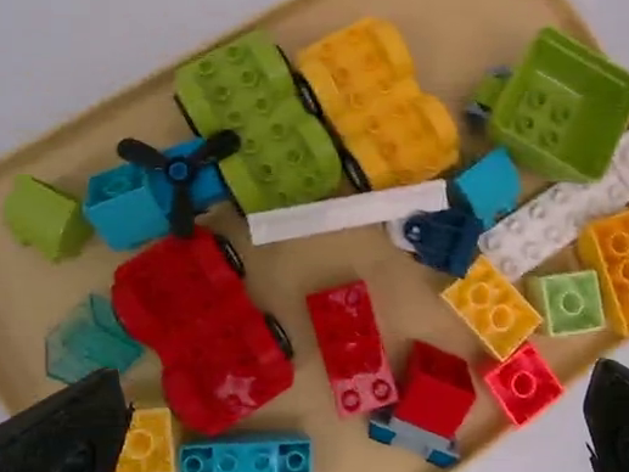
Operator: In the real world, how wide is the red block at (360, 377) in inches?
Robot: 1.2in
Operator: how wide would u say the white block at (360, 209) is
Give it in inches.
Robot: 0.6in
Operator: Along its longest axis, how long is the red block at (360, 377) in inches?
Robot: 2.5in
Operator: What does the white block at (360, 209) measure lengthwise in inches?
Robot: 3.8in
